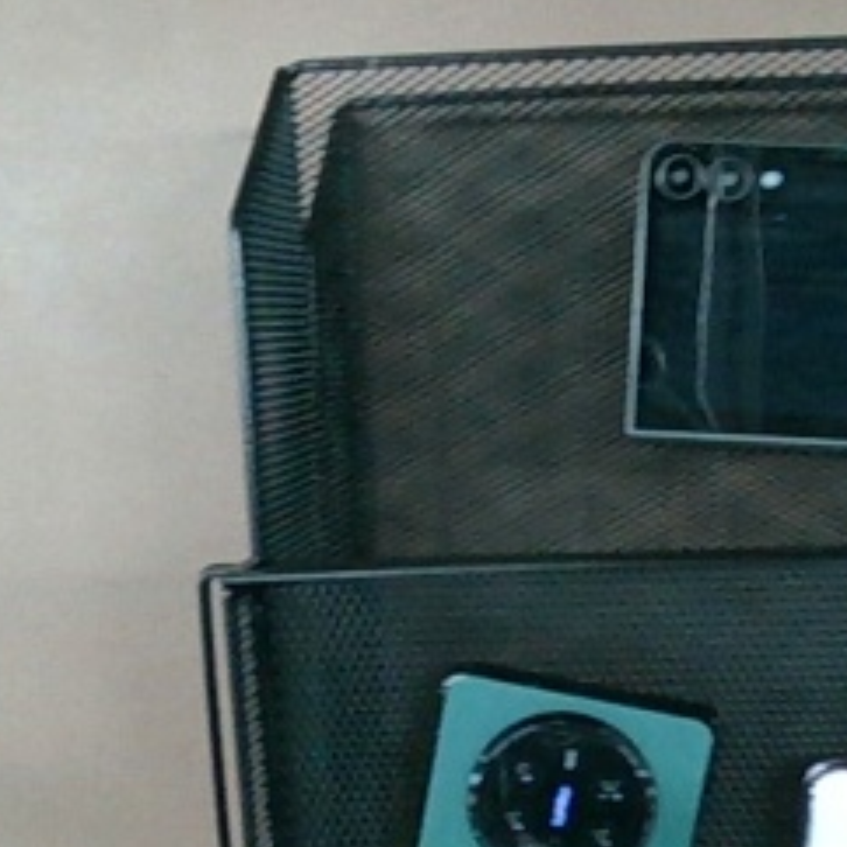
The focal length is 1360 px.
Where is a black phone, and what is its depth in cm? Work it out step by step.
Position in the image: (768, 257)
Edges: (758, 441), (775, 144)
Span in pixels = √((775 − 758)² + (441 − 144)²) = 297 px
Physical span ≈ 8.1 cm
Depth = focal length × physical span / span in pixels = 1360 × 8.1 / 297 = 37.1 cm
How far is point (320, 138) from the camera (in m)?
0.41
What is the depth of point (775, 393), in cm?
37.8
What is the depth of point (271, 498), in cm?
35.7
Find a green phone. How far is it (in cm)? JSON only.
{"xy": [565, 799], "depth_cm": 34.5}
